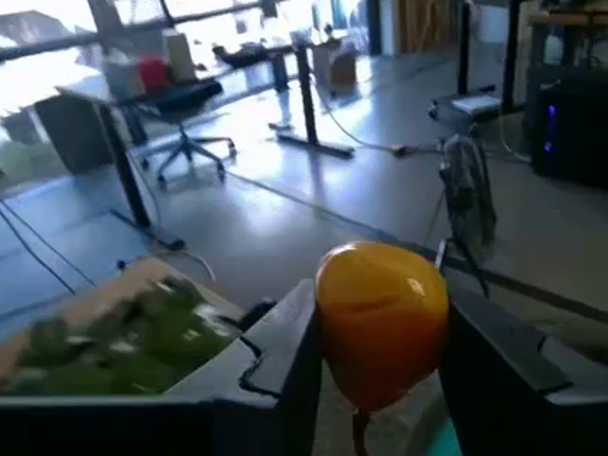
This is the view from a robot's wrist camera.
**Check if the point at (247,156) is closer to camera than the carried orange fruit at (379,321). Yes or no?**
no

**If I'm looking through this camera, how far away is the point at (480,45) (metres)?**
3.71

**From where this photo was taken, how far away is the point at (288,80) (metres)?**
4.01

